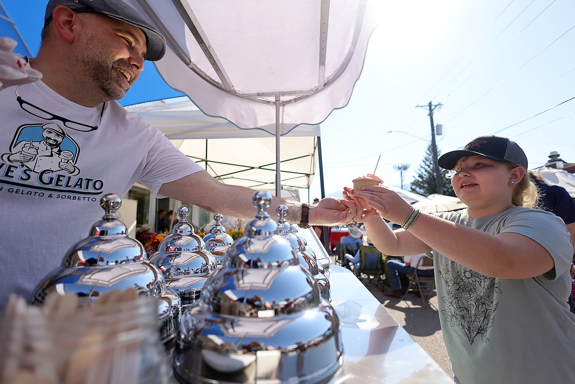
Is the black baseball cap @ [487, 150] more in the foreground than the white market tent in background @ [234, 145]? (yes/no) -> yes
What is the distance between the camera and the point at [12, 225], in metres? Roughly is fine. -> about 0.76 metres
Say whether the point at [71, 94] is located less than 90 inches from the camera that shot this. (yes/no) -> yes
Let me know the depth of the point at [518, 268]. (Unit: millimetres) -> about 877 millimetres
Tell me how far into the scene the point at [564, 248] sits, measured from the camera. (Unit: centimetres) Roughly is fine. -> about 92 centimetres
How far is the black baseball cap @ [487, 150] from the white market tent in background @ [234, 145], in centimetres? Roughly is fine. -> about 298 centimetres
